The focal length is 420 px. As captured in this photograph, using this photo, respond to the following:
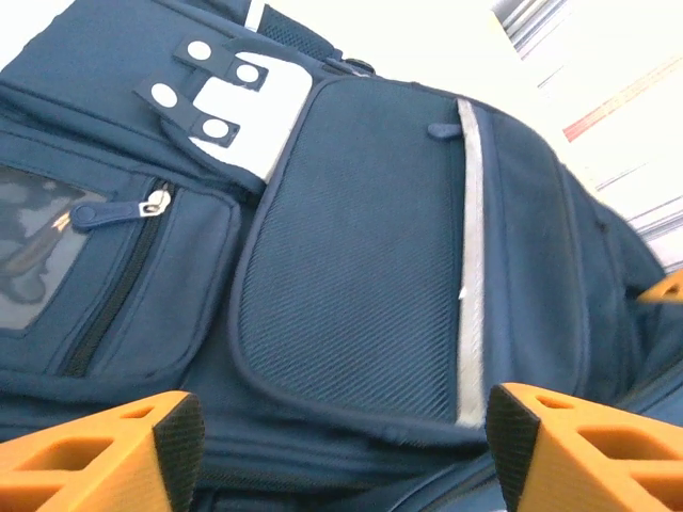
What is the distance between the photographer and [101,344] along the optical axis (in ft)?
0.61

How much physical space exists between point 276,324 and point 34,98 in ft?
0.60

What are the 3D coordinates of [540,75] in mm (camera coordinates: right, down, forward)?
(401, -352, 813)

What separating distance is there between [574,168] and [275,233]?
0.65 meters

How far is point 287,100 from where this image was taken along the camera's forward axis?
0.28 m

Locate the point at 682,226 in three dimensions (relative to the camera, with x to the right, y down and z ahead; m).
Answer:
(0.554, -0.043, 0.660)

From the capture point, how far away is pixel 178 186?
9.41 inches

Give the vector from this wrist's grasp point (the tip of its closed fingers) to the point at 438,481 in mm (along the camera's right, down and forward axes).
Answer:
(36, 50, 58)

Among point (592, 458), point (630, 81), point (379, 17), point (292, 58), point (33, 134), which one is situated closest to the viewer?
point (592, 458)

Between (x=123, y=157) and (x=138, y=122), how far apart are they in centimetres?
2.6

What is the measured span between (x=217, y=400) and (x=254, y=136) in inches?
5.94

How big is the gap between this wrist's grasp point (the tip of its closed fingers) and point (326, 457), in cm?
8.9

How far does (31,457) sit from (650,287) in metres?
0.27

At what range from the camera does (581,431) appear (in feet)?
0.23

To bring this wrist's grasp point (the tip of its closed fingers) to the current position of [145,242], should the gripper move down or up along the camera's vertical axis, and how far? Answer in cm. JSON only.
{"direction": "up", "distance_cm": 4.0}

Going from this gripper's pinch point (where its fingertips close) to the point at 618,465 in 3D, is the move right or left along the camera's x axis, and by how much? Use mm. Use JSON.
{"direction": "right", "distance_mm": 39}

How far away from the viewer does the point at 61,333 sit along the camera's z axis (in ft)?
0.59

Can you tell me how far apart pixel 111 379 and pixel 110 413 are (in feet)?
0.38

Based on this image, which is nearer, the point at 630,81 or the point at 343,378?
the point at 343,378

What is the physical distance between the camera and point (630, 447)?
0.07m

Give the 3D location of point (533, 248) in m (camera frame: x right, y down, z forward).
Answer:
(0.098, -0.003, 0.208)

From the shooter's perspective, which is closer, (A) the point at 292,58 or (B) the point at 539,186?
(B) the point at 539,186

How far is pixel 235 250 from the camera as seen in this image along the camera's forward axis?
0.744ft

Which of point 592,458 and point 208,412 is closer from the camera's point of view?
point 592,458

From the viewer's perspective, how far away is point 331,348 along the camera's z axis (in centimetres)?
17.2

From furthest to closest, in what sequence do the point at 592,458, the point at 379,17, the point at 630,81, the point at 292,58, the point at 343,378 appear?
the point at 630,81 → the point at 379,17 → the point at 292,58 → the point at 343,378 → the point at 592,458

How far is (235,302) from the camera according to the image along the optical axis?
0.582 ft
